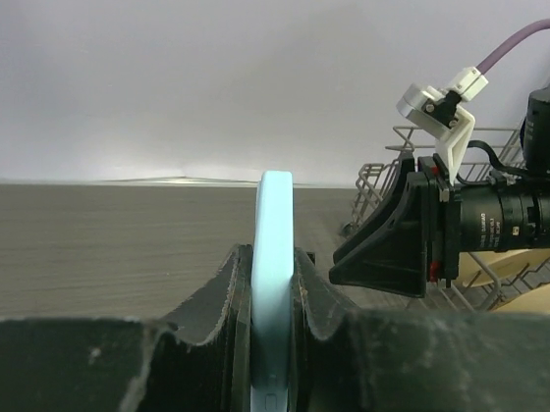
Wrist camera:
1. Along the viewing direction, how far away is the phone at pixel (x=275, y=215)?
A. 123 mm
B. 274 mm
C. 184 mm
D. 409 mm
A
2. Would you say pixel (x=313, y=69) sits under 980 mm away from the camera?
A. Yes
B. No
A
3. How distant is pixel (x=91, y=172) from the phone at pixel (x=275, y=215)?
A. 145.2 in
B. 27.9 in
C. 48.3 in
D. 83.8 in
B
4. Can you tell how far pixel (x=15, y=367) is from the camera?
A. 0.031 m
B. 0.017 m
A
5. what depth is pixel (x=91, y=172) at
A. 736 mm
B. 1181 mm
A
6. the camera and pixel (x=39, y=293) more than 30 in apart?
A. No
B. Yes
A
